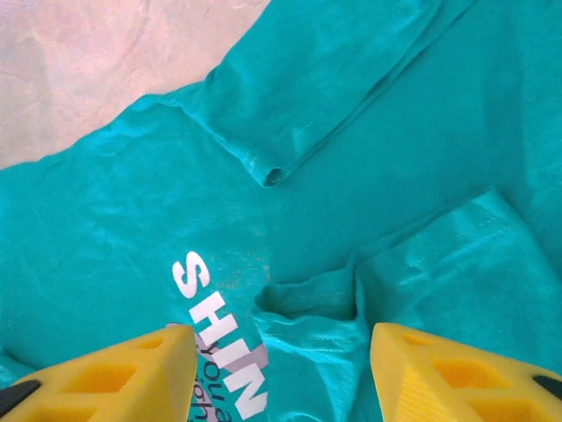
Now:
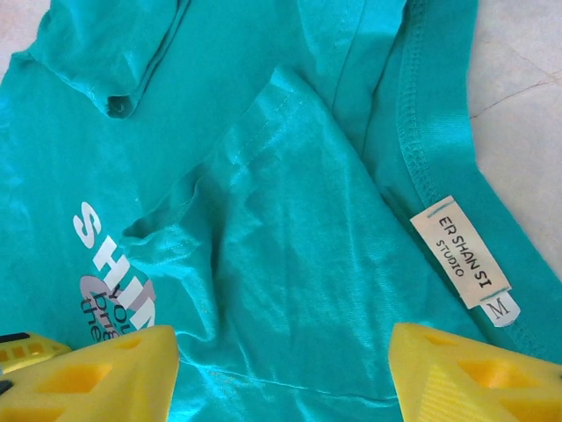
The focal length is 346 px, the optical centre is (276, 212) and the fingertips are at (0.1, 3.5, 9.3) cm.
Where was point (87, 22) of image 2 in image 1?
[258, 92]
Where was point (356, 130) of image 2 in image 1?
out of view
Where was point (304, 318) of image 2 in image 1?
out of view
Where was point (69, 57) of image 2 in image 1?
[230, 120]
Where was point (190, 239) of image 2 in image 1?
[358, 336]
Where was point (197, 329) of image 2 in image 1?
[322, 412]
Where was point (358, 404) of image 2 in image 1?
out of view
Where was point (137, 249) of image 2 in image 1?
[280, 327]
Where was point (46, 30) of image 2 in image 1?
[208, 89]
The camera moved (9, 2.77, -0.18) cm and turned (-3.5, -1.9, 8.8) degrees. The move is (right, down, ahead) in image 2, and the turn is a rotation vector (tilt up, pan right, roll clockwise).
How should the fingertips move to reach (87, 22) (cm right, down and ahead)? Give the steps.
Same point in image 1: (258, 92)
Lens distortion: small
Without the rotation = (258, 92) rotated by (3.5, 1.9, -8.8) degrees = (249, 72)
Disparity in x = 249 - 87 = 162 px
Pixels from centre = 249 - 276 = -27 px
Depth = (focal length · move right - pixels from centre · move ahead) / disparity = (346 · 9 - (-27) · (-0.18)) / 162 = (3114 - 4.86) / 162 = 3109.14 / 162 = 19.2 cm
Right of the camera ≈ -10.7 cm
Down from the camera ≈ -10.7 cm
Offset = (right, down, depth) - fingertips = (-10.7, -10.7, 19.2) - (0.1, 3.5, 9.3) = (-10.8, -14.2, 9.9) cm
Would closing now pinch that exact spot? no
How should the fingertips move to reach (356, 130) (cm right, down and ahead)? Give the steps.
Same point in image 1: out of view, so can't triangulate
Depth ≈ 13.6 cm
Right of the camera = (x - centre x) · depth / focal length = (356 - 276) · 13.6 / 346 = 3.1 cm
Down from the camera = (y - centre y) · depth / focal length = (130 - 212) · 13.6 / 346 = -3.2 cm
Offset = (right, down, depth) - fingertips = (3.1, -3.2, 13.6) - (0.1, 3.5, 9.3) = (3.0, -6.7, 4.3) cm
Would closing now pinch that exact spot? no
